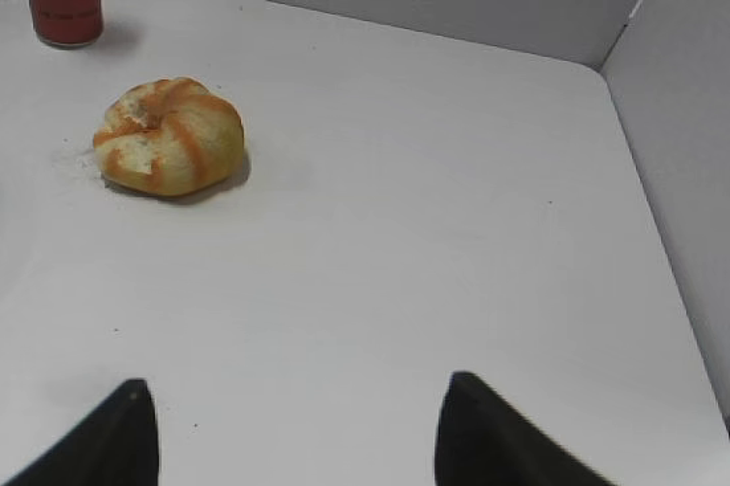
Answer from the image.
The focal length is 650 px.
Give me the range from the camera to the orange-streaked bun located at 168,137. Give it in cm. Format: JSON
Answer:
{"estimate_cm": 42.2}
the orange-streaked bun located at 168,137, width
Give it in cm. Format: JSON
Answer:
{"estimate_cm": 9.8}
